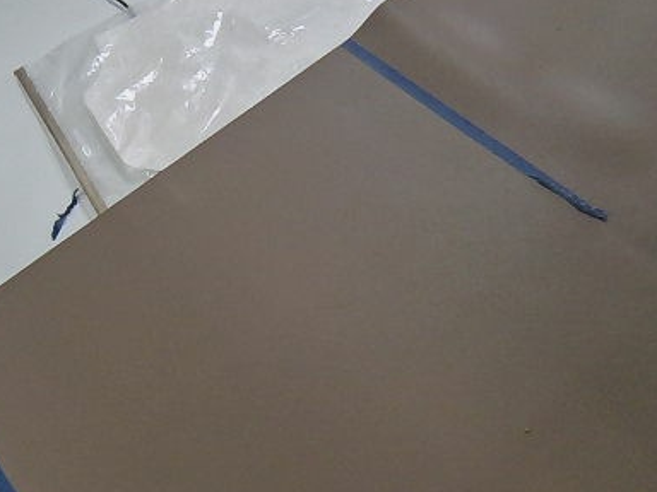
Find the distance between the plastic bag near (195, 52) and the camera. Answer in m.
~0.818 m
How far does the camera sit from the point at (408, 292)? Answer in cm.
~52.3 cm
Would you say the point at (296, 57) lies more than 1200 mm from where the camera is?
no
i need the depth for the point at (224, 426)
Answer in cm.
~48.2 cm
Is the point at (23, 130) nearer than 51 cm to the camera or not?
no
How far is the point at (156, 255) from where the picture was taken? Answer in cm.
~55.8 cm
